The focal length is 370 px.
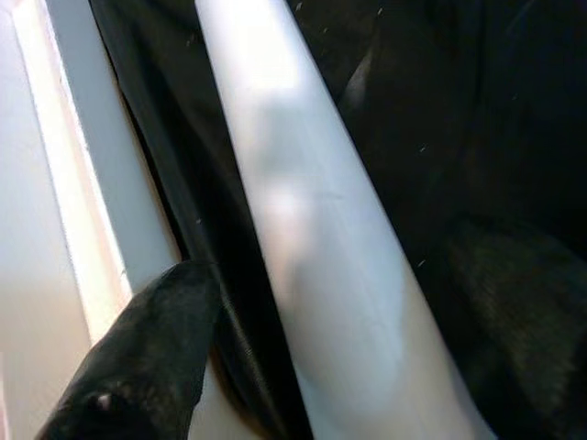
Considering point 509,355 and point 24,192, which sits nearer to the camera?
point 509,355

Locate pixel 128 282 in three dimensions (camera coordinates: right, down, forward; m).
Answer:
(-0.048, 0.020, 0.109)

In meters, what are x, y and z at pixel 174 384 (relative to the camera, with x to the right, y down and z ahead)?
(-0.020, 0.029, 0.064)

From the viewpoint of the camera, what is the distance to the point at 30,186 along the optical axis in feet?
0.436

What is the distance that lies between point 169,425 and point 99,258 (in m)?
0.071

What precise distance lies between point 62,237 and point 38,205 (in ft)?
0.052

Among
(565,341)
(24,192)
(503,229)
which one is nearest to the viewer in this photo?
(565,341)

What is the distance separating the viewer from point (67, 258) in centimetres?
12.3

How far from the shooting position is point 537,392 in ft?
0.214

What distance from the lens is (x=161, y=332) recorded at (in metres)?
0.069

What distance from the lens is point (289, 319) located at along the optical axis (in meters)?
0.107

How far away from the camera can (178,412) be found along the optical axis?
6.3 centimetres

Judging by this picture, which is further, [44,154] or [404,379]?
[44,154]

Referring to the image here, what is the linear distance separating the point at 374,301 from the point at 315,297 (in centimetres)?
1.7

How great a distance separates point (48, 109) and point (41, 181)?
0.031m

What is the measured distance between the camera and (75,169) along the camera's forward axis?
131 millimetres

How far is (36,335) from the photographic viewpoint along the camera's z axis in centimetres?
10.7

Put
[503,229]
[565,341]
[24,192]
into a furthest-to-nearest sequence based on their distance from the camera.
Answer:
1. [24,192]
2. [503,229]
3. [565,341]

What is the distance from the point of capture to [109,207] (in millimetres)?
121

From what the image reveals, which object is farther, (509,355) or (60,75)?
(60,75)

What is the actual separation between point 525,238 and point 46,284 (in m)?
0.134

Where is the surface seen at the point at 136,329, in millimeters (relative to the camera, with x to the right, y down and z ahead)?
(-29, 21, 67)

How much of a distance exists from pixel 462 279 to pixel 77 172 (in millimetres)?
127
